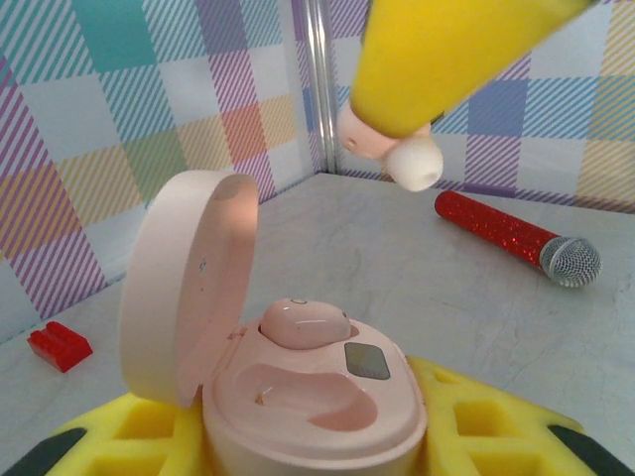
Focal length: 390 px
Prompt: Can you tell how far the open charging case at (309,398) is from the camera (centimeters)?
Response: Approximately 6.6 cm

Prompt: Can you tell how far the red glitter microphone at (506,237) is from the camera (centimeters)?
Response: Approximately 45.4 cm

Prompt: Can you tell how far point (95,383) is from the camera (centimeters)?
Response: Approximately 36.2 cm

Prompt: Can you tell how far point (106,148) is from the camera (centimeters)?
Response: Approximately 50.7 cm

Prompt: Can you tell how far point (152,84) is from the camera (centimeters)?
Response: Approximately 54.0 cm

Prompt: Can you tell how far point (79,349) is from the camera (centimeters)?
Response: Approximately 39.0 cm

